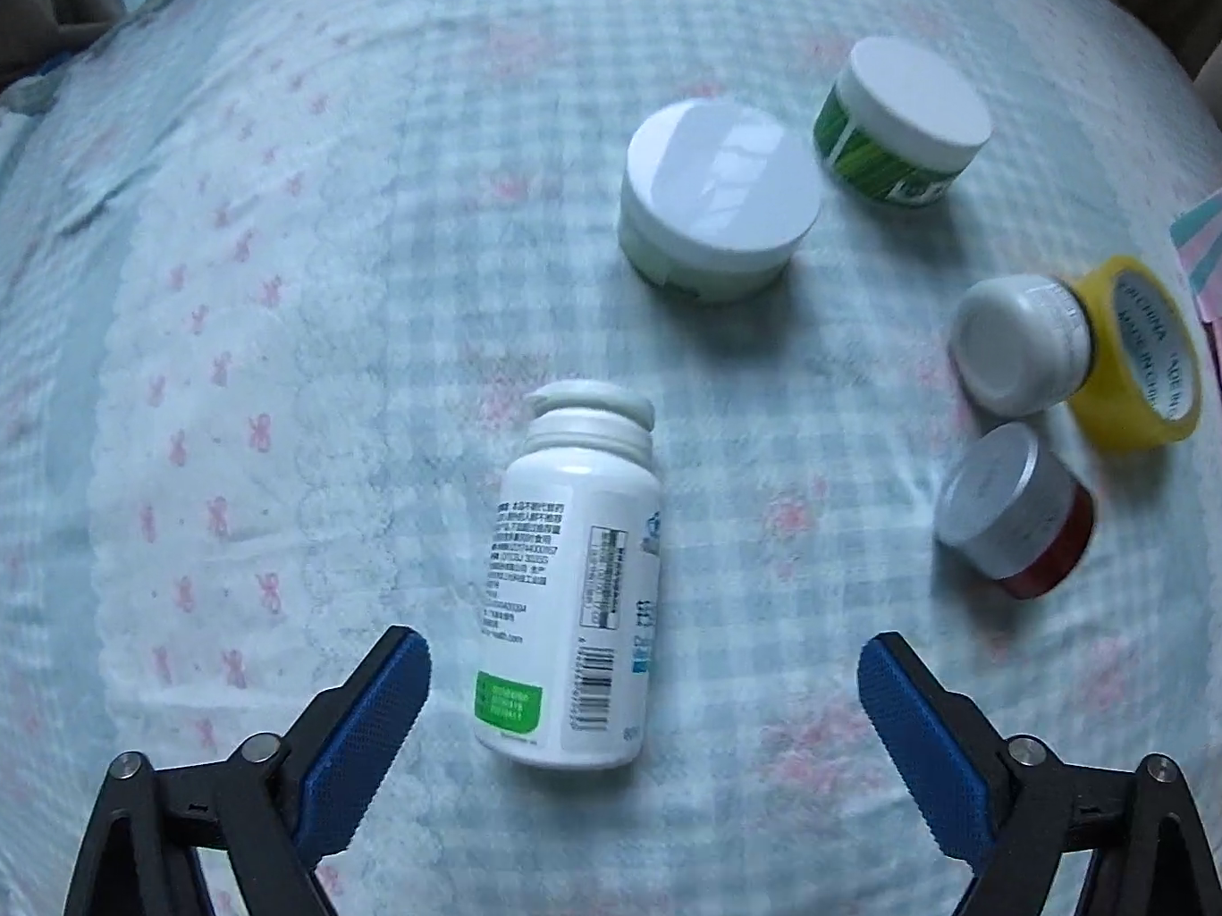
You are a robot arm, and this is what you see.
the white supplement bottle at [568, 604] width across (meters): 0.045
depth to the white jar at [718, 184] (meters): 0.157
